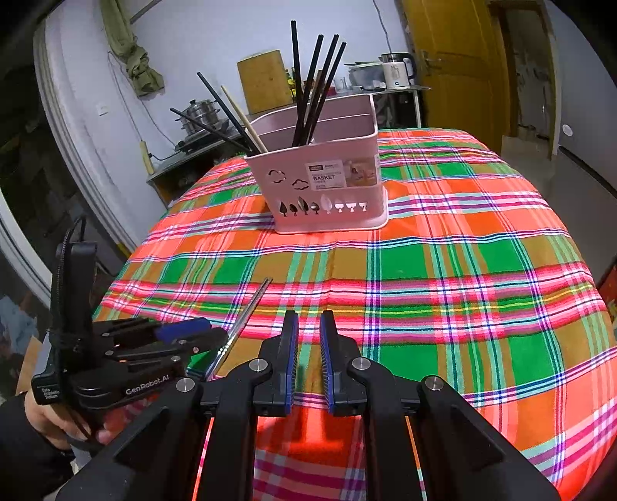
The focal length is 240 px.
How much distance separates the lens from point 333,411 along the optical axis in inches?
2.61

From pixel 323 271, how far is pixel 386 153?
27.7cm

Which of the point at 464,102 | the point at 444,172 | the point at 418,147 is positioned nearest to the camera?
the point at 444,172

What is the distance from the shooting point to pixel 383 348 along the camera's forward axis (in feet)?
0.542

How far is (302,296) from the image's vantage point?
0.225m

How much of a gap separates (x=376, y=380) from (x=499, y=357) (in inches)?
5.38

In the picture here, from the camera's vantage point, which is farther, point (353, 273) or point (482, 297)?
point (353, 273)

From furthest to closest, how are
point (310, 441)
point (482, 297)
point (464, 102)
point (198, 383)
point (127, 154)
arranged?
1. point (464, 102)
2. point (127, 154)
3. point (482, 297)
4. point (310, 441)
5. point (198, 383)

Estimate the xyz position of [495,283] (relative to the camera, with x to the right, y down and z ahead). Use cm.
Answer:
(17.2, 2.2, 16.5)

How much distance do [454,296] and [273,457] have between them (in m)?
0.193

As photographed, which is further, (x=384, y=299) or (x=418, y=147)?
(x=418, y=147)

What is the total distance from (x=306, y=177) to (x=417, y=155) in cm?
24.2

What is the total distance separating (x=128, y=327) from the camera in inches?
6.67

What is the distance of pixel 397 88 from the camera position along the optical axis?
1028 mm

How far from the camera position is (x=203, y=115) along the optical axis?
1172 millimetres

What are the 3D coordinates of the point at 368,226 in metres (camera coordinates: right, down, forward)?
(0.071, -0.037, 0.267)

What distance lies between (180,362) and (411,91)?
1.562 meters

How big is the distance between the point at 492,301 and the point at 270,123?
329mm

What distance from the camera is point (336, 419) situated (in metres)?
0.136

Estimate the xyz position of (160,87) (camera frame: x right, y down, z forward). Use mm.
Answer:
(-1080, -1265, 1150)

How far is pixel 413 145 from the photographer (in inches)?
15.35

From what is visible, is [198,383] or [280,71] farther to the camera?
[280,71]

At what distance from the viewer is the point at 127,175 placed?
1.036 metres
